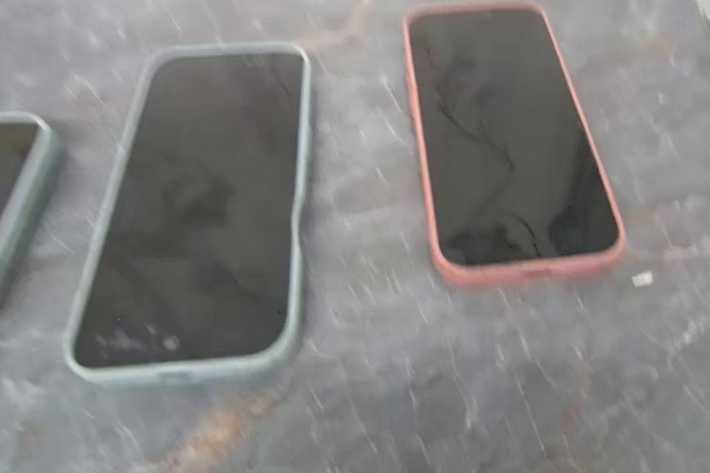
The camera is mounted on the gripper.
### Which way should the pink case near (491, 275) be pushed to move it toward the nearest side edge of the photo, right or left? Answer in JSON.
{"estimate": "right"}

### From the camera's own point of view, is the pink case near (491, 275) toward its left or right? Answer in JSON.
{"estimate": "right"}

